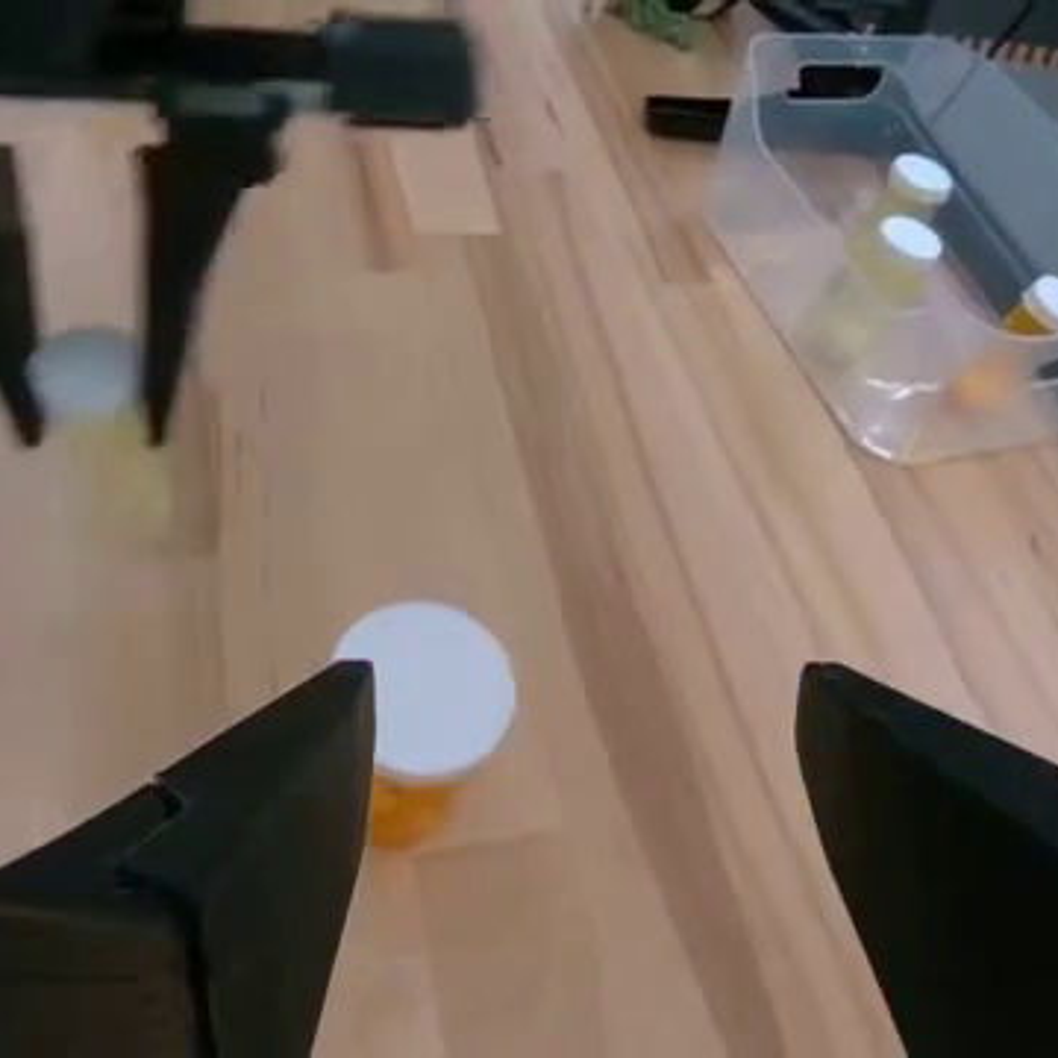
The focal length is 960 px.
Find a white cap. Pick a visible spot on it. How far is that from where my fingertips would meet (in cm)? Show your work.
Where the fingertips would meet: pixel (602, 698), depth ≈ 10.9 cm
White cap: pixel (433, 650), depth ≈ 23.6 cm
Forward = object depth − fingertip depth = 23.6 − 10.9 = 12.7 cm
Right of the fingertips ≈ -2.9 cm
Down from the fingertips ≈ 1.0 cm
Distance = √(forward² + right² + down²) = √(12.7² + (-2.9)² + 1.0²) = 13.1 cm
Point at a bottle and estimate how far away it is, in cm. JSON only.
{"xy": [86, 368], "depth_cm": 23.3}
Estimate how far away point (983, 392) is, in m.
0.37
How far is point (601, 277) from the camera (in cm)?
43.2
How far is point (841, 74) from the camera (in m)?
0.48
